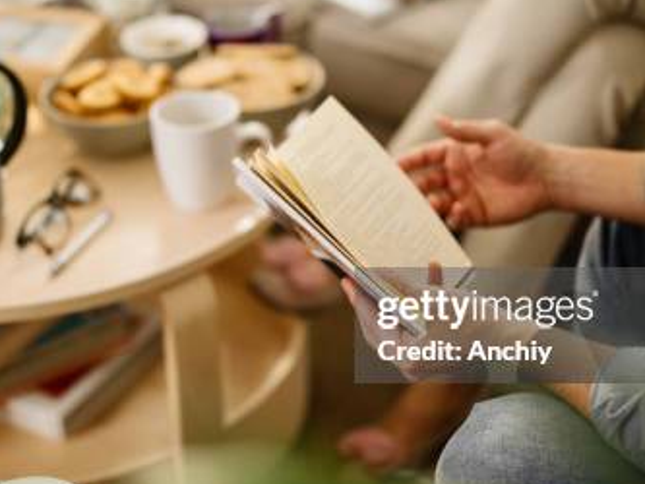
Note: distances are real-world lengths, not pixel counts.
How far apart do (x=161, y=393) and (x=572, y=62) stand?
0.72 metres

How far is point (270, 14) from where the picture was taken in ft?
5.84

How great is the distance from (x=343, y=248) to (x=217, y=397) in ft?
1.60

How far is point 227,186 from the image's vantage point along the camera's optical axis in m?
1.42

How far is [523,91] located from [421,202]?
21.5 inches

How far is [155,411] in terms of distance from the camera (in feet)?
5.10

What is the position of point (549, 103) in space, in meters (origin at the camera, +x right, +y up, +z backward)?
(0.30, 0.19, -1.63)

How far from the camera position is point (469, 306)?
1.00m

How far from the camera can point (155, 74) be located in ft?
5.05

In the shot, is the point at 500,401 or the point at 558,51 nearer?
the point at 500,401

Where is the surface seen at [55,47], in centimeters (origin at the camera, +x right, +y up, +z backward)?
(-37, 27, -162)

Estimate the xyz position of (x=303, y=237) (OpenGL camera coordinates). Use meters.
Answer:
(-0.02, 0.00, -1.04)

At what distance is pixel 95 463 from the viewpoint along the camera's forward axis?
1466mm

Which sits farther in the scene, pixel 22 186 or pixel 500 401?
pixel 22 186

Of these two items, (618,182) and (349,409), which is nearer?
(618,182)

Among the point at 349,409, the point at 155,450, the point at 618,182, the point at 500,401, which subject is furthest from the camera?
the point at 349,409

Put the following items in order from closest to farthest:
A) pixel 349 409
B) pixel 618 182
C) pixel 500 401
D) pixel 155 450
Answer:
pixel 500 401 → pixel 618 182 → pixel 155 450 → pixel 349 409

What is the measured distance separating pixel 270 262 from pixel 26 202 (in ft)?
1.78

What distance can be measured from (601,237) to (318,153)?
40cm

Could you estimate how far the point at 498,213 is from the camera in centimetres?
130

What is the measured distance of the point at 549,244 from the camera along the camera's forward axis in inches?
61.4

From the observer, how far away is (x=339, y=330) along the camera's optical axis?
1.95 meters

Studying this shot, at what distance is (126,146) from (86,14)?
304 mm
